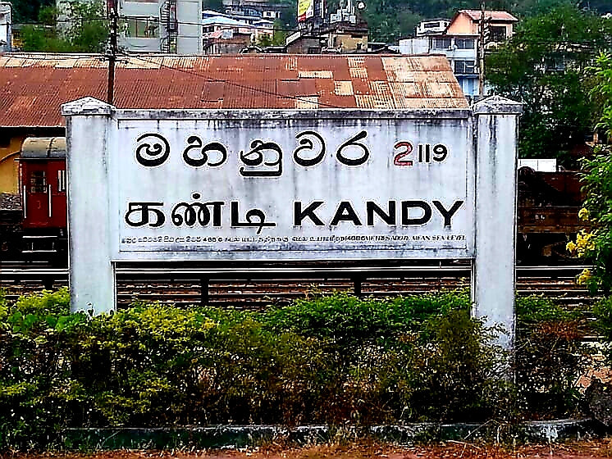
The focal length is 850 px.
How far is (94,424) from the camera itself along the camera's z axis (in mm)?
5844

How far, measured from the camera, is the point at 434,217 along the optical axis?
655 centimetres

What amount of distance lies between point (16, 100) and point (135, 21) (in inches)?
1277

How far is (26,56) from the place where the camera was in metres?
30.6

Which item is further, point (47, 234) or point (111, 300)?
point (47, 234)

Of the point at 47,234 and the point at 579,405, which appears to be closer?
the point at 579,405

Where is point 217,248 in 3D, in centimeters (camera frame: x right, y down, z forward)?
(-67, 15, 648)

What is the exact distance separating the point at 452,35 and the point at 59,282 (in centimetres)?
5573

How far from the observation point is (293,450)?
572cm

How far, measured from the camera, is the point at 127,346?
575 cm

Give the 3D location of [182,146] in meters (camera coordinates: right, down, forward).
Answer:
(-0.94, -0.63, 6.49)

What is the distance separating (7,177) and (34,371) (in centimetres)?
2344

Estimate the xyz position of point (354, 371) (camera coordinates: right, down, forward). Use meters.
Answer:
(0.35, 1.01, 6.04)

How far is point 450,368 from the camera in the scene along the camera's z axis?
19.6 feet

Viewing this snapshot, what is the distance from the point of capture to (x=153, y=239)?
645cm

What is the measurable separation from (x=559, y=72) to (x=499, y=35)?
26768 millimetres

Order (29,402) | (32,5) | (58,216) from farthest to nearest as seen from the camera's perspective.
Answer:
1. (32,5)
2. (58,216)
3. (29,402)

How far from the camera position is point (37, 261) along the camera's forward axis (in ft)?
59.0

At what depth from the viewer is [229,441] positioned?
582 centimetres

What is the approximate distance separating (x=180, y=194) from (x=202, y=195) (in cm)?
17

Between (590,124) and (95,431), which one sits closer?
(95,431)

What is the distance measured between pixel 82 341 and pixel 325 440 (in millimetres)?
1772

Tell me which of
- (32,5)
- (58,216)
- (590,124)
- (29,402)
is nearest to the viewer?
(29,402)
